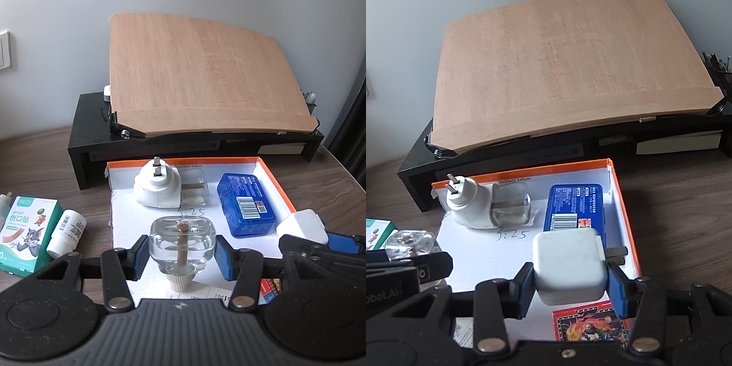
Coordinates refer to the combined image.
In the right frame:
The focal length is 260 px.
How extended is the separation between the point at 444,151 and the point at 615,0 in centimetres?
36.1

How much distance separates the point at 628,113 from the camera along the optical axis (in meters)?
0.279

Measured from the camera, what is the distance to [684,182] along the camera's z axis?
1.018 feet

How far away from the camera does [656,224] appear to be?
269 millimetres

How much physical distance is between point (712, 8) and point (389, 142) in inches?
29.07

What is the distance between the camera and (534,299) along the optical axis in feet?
0.734

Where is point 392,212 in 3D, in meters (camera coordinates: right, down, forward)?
(-0.255, 0.043, 0.376)

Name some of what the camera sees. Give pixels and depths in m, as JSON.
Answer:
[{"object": "white charger block", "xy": [568, 264], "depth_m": 0.126}]

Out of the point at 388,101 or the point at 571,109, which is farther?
the point at 388,101

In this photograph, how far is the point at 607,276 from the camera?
12.1 cm

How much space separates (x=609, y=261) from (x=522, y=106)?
23.4 centimetres

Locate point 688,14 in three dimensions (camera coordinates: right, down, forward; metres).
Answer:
(0.259, -0.336, 0.383)

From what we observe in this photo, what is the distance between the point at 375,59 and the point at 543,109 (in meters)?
0.400

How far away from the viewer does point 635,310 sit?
0.088m

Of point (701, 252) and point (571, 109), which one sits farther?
point (571, 109)

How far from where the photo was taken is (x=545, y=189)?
0.305m

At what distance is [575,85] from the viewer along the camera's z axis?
31.4cm

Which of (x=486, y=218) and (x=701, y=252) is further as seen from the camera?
(x=486, y=218)
